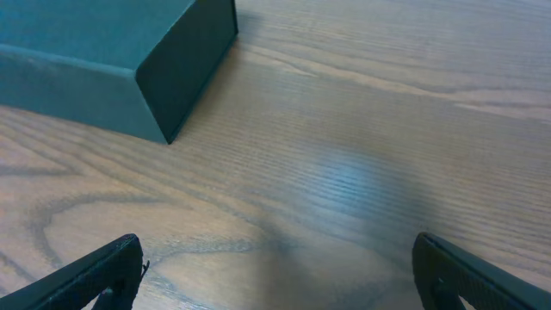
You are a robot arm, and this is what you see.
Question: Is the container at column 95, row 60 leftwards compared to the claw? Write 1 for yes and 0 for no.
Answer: 1

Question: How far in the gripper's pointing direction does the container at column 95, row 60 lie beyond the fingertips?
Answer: Roughly 5.0 inches

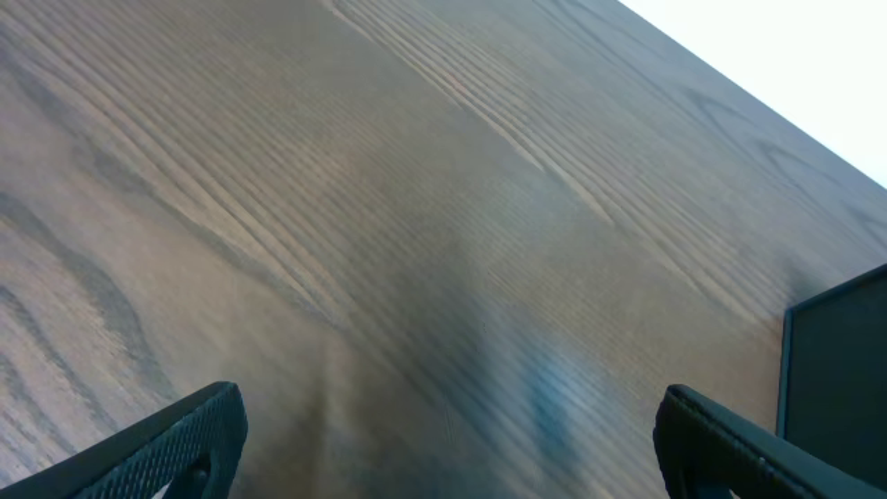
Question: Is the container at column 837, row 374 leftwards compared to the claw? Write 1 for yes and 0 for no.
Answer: 0

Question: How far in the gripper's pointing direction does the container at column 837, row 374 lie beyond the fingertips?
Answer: Roughly 5.0 inches

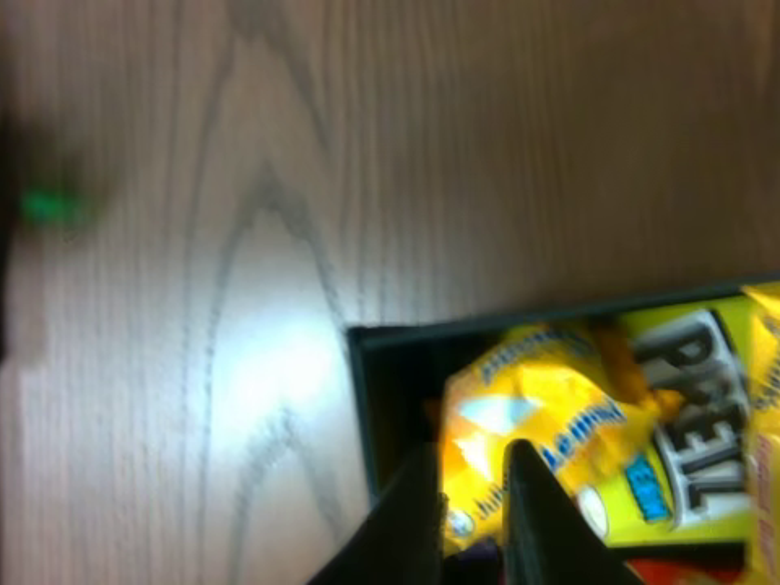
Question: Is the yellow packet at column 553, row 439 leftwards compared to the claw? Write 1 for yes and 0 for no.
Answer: 0

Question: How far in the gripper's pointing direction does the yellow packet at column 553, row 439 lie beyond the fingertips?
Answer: Roughly 1.4 inches

